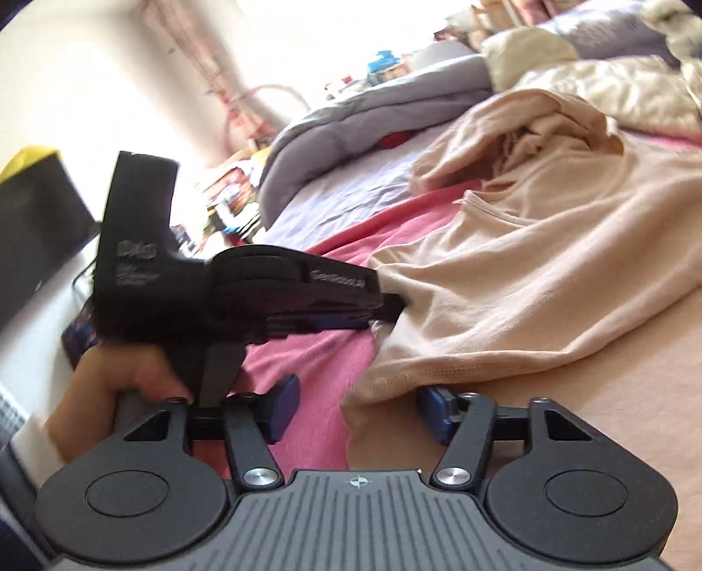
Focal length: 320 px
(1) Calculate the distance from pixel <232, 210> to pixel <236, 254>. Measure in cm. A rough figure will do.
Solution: 181 centimetres
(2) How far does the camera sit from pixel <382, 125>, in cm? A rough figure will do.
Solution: 76 centimetres
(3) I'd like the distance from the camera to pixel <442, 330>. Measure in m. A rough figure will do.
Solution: 0.16 metres
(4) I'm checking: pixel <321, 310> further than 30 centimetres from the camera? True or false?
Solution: False
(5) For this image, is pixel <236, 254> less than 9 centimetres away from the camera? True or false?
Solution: False
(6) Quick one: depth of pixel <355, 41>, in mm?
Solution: 2215 millimetres
